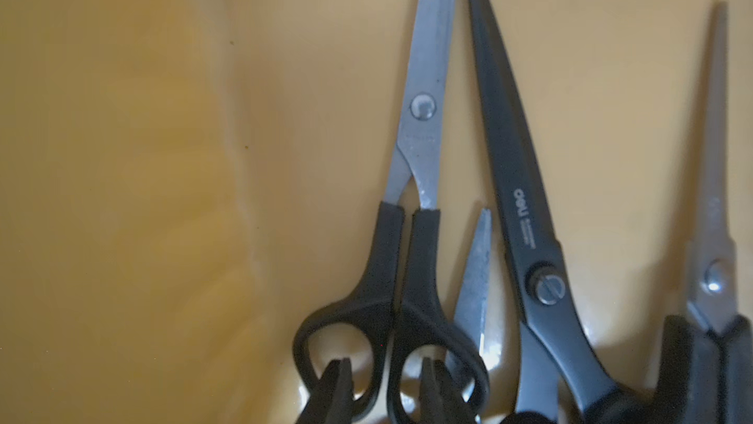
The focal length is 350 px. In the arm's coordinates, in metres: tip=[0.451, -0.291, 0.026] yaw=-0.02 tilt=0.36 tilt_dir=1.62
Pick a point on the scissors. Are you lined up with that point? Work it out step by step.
Scissors: at (420, 326)
Where the gripper would land: (393, 354)
Gap right in the picture ≈ 0.008 m
Gap up in the picture ≈ 0.009 m
Picture right, in the arm's axes = (cos(yaw), sin(yaw)) = (cos(-0.02), sin(-0.02)) = (1.000, -0.020)
Picture up, in the arm's axes = (-sin(yaw), cos(yaw)) = (0.020, 1.000)
Move = gap right · picture right + gap up · picture up = 0.008 · (1.000, -0.020) + 0.009 · (0.020, 1.000) = (0.008, 0.009) m
New position = tip + move = (0.451, -0.291) + (0.008, 0.009) = (0.459, -0.282) m
Length of the move = √(0.008² + 0.009²) = 0.012 m
Lined up (within 0.02 m)? 0.012 < 0.02, so yes
